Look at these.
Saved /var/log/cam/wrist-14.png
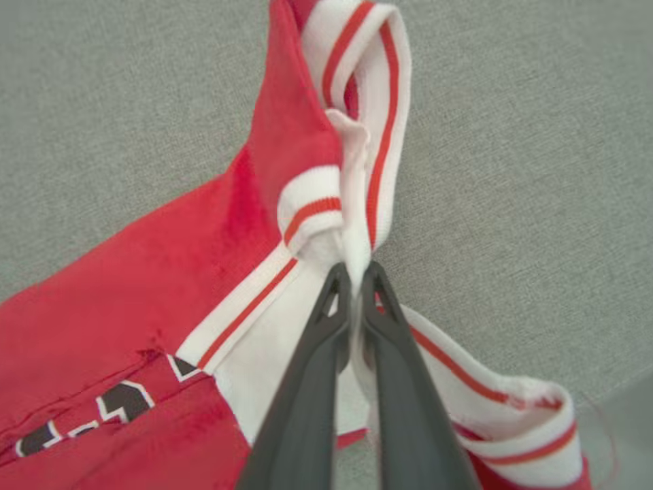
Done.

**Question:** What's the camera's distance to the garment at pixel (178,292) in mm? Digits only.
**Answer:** 161

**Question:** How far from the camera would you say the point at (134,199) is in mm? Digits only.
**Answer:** 182

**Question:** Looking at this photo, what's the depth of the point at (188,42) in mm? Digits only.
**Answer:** 192

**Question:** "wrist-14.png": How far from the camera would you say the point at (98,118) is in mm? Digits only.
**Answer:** 188

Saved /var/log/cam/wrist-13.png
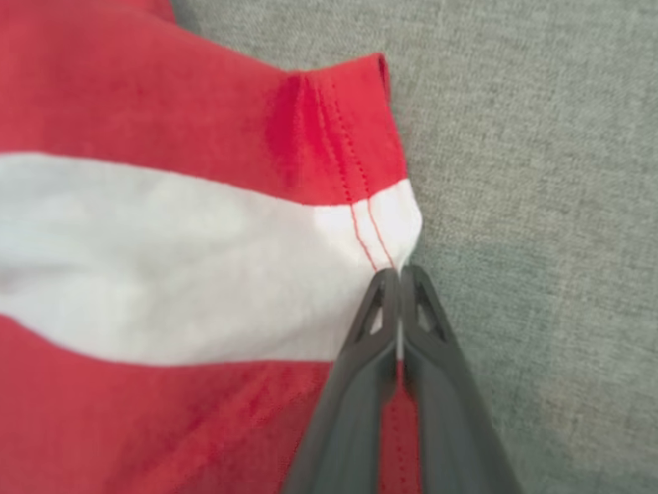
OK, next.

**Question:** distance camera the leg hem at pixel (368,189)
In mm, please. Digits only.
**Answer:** 101

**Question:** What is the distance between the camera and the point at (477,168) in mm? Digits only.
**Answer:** 102

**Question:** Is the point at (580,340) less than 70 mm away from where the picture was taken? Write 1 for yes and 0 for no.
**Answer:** 0

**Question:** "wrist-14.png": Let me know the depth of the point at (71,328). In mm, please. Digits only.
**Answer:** 159

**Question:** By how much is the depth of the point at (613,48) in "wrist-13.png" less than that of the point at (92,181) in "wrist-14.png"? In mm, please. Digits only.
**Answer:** 88

